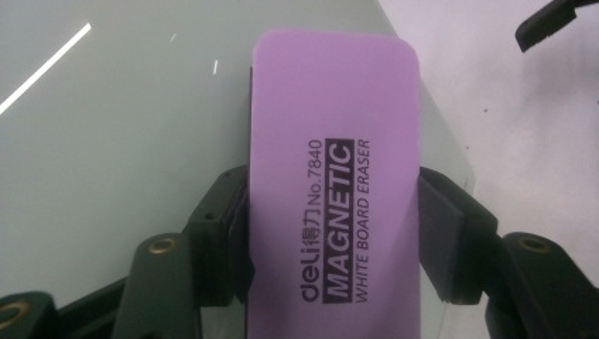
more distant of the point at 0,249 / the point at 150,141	The point at 150,141
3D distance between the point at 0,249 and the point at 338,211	9.0 centimetres
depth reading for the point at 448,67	33.3 centimetres
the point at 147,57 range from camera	10.4 centimetres
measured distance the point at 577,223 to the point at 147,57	27.8 centimetres
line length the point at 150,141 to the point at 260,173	5.0 centimetres
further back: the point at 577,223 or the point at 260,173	The point at 577,223
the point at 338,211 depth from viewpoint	7.9 centimetres
